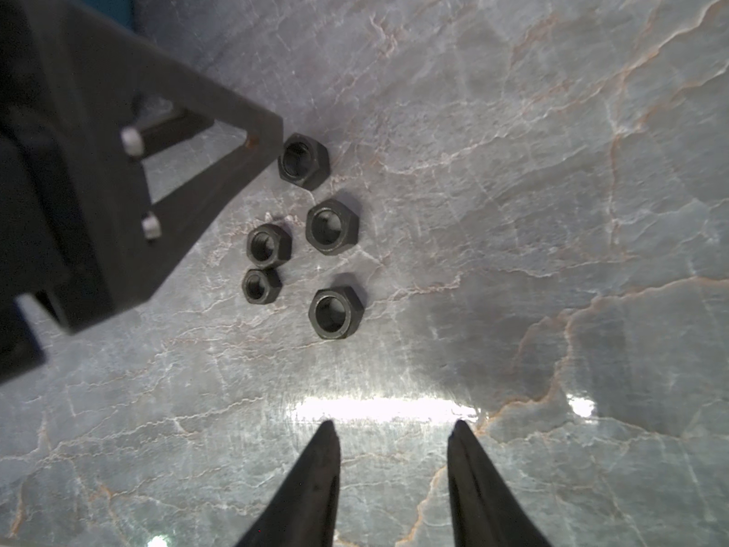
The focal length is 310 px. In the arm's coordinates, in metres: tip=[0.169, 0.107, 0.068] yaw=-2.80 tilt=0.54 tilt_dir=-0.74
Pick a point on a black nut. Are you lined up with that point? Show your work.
Black nut: at (335, 308)
Going straight down, the gripper lands at: (421, 379)
Error right in the picture ≈ -0.045 m
Error up in the picture ≈ 0.031 m
Picture right, in the arm's axes = (cos(yaw), sin(yaw)) = (cos(-2.80), sin(-2.80)) = (-0.942, -0.335)
Picture up, in the arm's axes = (-sin(yaw), cos(yaw)) = (0.335, -0.942)
Move = error right · picture right + error up · picture up = -0.045 · (-0.942, -0.335) + 0.031 · (0.335, -0.942) = (0.053, -0.014) m
Target = tip + move = (0.169, 0.107) + (0.053, -0.014) = (0.222, 0.093) m
Distance to move = √(0.053² + (-0.014)²) = 0.055 m
Lined up (within 0.02 m)? 0.055 ≥ 0.02, so no
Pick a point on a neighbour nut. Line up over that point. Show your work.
Neighbour nut: at (262, 283)
Going straight down, the gripper lands at: (421, 379)
Error right in the picture ≈ -0.091 m
Error up in the picture ≈ 0.043 m
Picture right, in the arm's axes = (cos(yaw), sin(yaw)) = (cos(-2.80), sin(-2.80)) = (-0.942, -0.335)
Picture up, in the arm's axes = (-sin(yaw), cos(yaw)) = (0.335, -0.942)
Move = error right · picture right + error up · picture up = -0.091 · (-0.942, -0.335) + 0.043 · (0.335, -0.942) = (0.100, -0.010) m
Target = tip + move = (0.169, 0.107) + (0.100, -0.010) = (0.269, 0.097) m
Distance to move = √(0.100² + (-0.010)²) = 0.100 m
Lined up before moving (within 0.02 m)? 0.100 ≥ 0.02, so no
